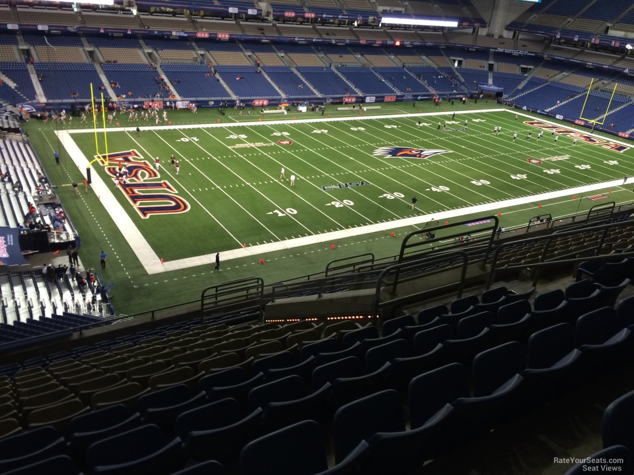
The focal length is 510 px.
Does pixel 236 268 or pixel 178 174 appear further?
pixel 178 174

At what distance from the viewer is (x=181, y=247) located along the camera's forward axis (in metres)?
22.7

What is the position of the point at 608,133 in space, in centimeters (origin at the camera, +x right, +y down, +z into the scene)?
(3007, -1077, 5228)

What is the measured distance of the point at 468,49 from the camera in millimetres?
71312

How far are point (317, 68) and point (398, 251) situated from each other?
4002 centimetres

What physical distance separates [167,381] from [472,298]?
15.4 feet

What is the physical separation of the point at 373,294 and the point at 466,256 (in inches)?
75.1

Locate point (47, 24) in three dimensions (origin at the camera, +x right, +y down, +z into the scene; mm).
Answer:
(-24331, -19216, 45656)

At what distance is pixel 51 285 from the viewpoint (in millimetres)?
18734

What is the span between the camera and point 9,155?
95.3 feet

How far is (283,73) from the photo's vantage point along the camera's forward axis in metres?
54.9

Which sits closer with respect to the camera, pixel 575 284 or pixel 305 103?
pixel 575 284

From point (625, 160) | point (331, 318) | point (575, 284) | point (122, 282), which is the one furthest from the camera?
point (625, 160)

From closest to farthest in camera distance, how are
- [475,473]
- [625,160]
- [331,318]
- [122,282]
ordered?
[475,473] → [331,318] → [122,282] → [625,160]

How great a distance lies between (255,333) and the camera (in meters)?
9.32

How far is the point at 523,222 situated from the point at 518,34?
5409 centimetres

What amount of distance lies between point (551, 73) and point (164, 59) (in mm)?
48282

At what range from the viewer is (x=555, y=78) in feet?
212

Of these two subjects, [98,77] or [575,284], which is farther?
[98,77]

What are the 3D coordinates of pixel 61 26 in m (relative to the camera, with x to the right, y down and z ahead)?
(-23.21, -19.15, 46.00)

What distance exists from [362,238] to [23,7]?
4235 cm

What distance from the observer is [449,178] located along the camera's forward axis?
112ft

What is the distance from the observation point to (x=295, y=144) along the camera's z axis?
126 ft
